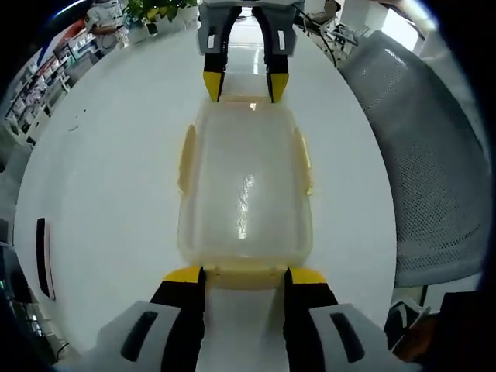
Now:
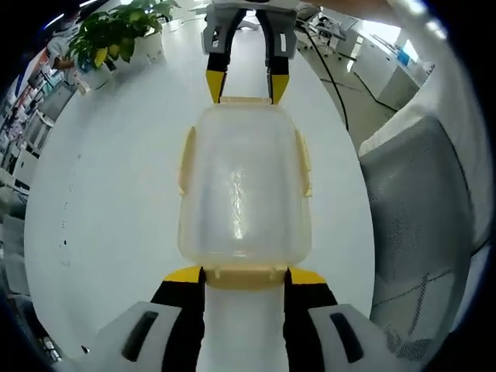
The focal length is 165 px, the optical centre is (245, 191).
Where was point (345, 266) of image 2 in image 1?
[331, 100]
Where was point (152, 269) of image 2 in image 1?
[165, 88]
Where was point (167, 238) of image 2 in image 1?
[187, 73]
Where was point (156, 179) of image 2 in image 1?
[189, 57]
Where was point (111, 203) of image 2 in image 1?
[147, 72]
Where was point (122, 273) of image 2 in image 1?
[133, 100]
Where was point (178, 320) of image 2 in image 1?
on the gripper
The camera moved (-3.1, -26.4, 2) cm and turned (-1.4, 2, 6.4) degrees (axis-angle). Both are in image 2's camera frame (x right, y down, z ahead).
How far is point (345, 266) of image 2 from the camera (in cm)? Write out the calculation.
Match in image 1: (331, 100)
Lens distortion: too large to triangulate
Depth by eye ≈ 18.1 cm
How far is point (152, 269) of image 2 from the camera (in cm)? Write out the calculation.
Match in image 1: (165, 88)
Lens distortion: too large to triangulate
Depth by eye ≈ 17.8 cm
